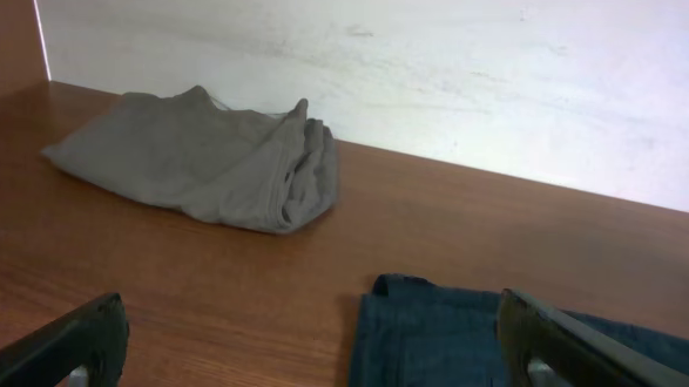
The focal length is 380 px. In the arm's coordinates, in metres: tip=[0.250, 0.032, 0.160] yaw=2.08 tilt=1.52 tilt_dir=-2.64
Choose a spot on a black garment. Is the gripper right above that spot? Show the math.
Black garment: at (426, 345)
Where the gripper would land: below the image
Gap right in the image ≈ 0.113 m
Gap up in the image ≈ 0.122 m
Image right, in the arm's axes = (cos(yaw), sin(yaw)) = (cos(2.08), sin(2.08)) = (-0.487, 0.873)
Image up, in the arm's axes = (-sin(yaw), cos(yaw)) = (-0.873, -0.487)
Move = gap right * image right + gap up * image up = 0.113 * (-0.487, 0.873) + 0.122 * (-0.873, -0.487) = (-0.162, 0.039) m
Target = tip + move = (0.250, 0.032) + (-0.162, 0.039) = (0.088, 0.071) m
Distance to move = sqrt((-0.162)^2 + 0.039^2) = 0.167 m
Lined up (within 0.02 m)? 0.167 >= 0.02, so no
